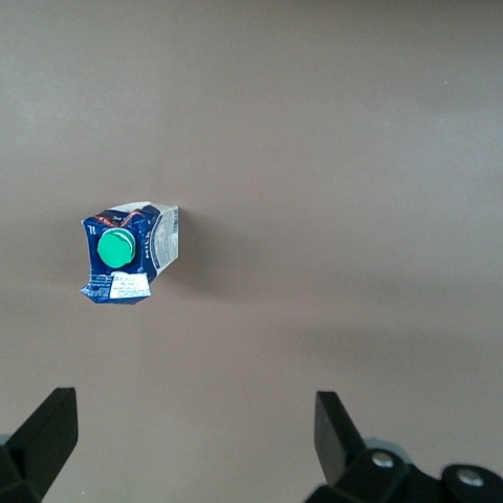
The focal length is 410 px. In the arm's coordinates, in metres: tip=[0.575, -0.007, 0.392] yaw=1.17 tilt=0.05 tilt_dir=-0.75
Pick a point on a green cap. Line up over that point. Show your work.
Green cap: at (115, 248)
Where the gripper would land: (220, 251)
Error right in the image ≈ -0.086 m
Error up in the image ≈ 0.034 m
Image right, in the arm's axes = (cos(yaw), sin(yaw)) = (cos(1.17), sin(1.17)) = (0.390, 0.921)
Image up, in the arm's axes = (-sin(yaw), cos(yaw)) = (-0.921, 0.390)
Move = error right × image right + error up × image up = -0.086 × (0.390, 0.921) + 0.034 × (-0.921, 0.390) = (-0.065, -0.066) m
Target = tip + move = (0.575, -0.007) + (-0.065, -0.066) = (0.510, -0.073) m
Distance to move = √((-0.065)² + (-0.066)²) = 0.093 m
Lined up already (within 0.02 m)? 0.093 ≥ 0.02, so no
